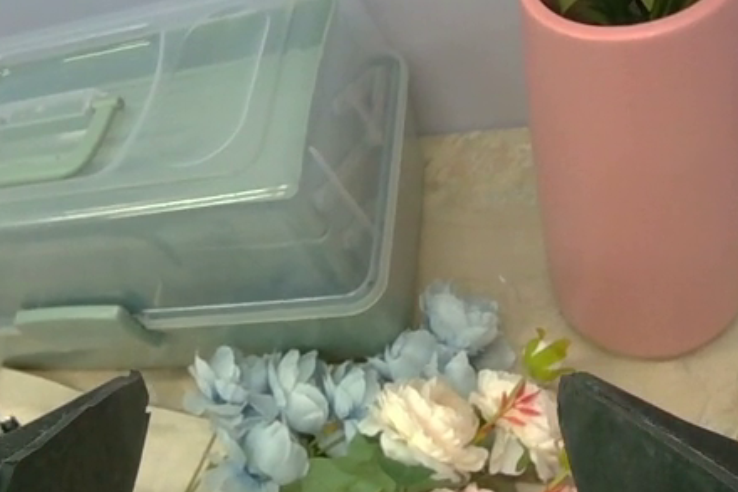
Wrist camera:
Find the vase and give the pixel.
<641, 135>
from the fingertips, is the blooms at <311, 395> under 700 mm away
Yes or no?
yes
